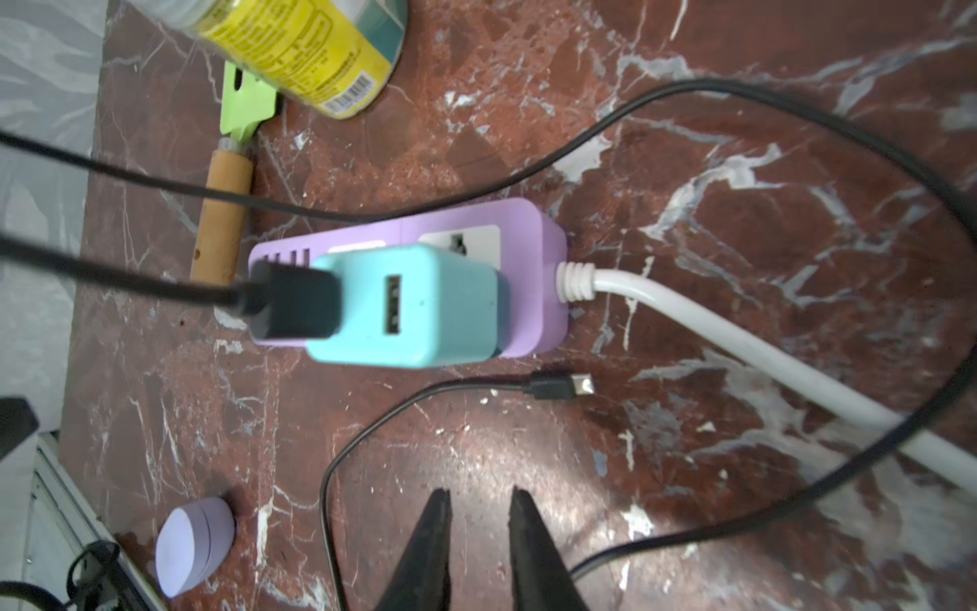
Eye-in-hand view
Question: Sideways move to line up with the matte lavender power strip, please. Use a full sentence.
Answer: The lateral move that lines the hand up with the matte lavender power strip is 1.7 centimetres right.

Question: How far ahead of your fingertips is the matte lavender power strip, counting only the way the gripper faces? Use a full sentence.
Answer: Along where the gripper points, the separation between its tips and the matte lavender power strip is 4.4 centimetres.

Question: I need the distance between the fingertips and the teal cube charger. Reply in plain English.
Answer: Distance from the fingertips to the teal cube charger: 5.9 centimetres.

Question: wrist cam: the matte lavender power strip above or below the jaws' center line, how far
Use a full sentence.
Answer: The gripper's vertical error to the matte lavender power strip, expressed in its own frame, is 5.7 centimetres up.

